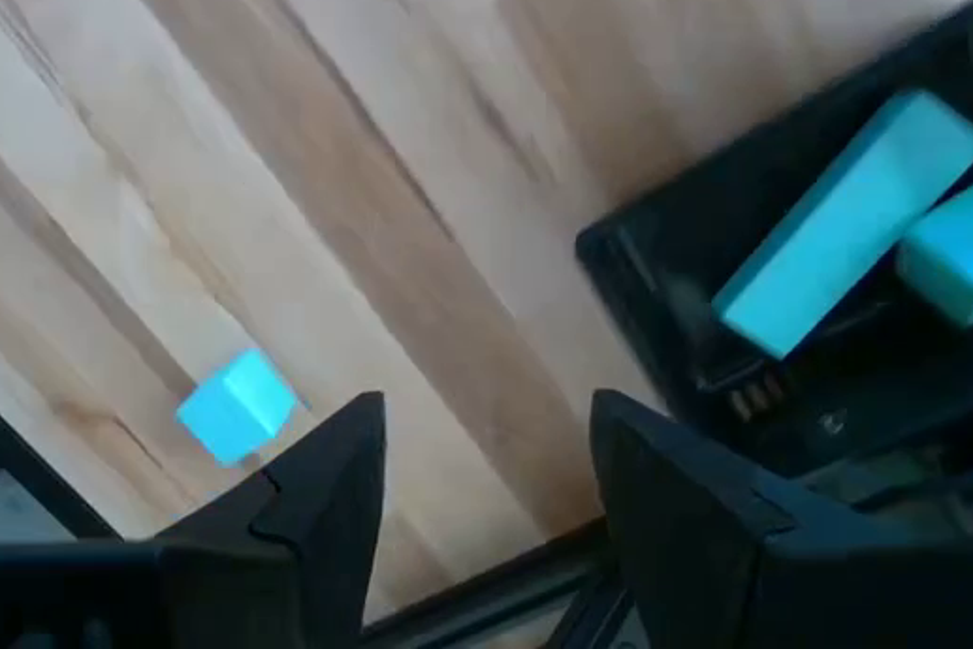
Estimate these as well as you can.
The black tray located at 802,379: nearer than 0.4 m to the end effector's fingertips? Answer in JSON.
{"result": true}
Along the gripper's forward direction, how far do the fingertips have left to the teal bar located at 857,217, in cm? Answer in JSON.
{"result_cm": 10.5}
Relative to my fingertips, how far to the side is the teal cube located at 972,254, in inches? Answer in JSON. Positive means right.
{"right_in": 6.1}
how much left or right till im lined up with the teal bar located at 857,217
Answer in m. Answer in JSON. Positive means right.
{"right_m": 0.130}
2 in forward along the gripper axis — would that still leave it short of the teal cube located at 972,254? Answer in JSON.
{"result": true}
